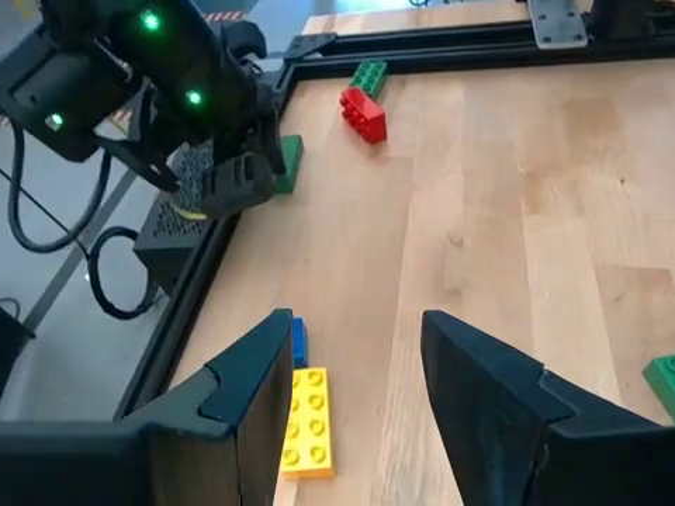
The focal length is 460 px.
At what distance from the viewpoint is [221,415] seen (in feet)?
0.197

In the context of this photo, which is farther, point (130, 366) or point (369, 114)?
point (130, 366)

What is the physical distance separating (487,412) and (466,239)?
314 millimetres

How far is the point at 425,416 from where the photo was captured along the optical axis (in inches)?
11.41

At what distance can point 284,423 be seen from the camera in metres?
0.089

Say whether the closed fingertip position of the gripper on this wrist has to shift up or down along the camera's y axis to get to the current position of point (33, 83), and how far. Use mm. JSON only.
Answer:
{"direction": "up", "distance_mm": 123}

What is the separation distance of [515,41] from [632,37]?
4.55 inches

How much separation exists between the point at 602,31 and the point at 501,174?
0.747ft

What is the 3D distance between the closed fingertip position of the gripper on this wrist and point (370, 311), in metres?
0.239

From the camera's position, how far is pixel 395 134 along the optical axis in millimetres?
480

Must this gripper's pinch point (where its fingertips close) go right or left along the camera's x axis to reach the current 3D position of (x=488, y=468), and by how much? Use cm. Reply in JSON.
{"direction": "right", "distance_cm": 1.9}

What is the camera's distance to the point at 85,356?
4.513ft

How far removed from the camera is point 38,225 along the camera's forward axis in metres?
1.834

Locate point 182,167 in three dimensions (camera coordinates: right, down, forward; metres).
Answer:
(-0.131, -0.072, 0.379)

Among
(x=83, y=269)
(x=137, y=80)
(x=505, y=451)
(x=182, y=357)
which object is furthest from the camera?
(x=83, y=269)

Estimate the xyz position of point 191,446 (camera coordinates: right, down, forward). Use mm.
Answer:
(-15, 19, 45)

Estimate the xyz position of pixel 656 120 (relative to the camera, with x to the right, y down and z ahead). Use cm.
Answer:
(29.4, -12.3, 43.1)

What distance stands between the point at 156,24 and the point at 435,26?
435 mm

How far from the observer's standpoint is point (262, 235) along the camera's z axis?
0.414 meters

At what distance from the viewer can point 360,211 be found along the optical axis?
16.37 inches

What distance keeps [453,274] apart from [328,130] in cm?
23.3

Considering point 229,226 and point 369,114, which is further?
point 369,114

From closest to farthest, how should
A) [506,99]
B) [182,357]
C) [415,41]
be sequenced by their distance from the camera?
[182,357], [506,99], [415,41]

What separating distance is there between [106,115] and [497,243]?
0.302 m

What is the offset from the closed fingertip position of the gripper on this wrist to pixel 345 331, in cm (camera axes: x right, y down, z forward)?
(0.0, 3.8, 22.9)

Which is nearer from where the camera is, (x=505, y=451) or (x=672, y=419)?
(x=505, y=451)

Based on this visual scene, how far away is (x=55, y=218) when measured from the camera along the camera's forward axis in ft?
6.045
